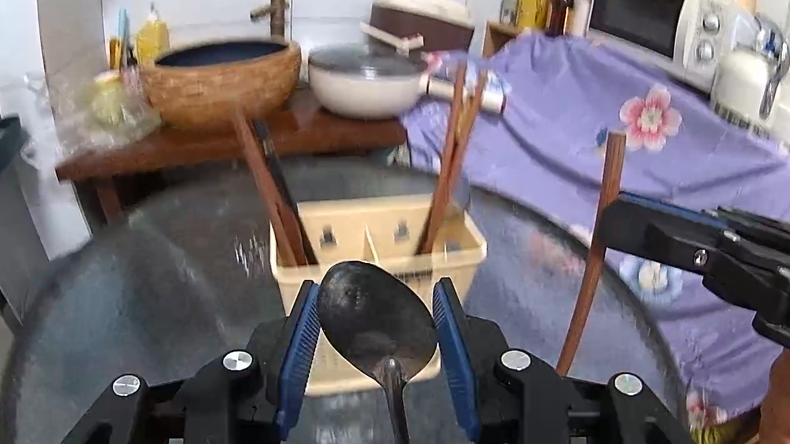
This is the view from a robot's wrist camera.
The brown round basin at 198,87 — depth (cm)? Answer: 67.7
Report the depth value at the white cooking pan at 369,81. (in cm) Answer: 77.4
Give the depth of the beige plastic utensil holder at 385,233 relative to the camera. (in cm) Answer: 30.6
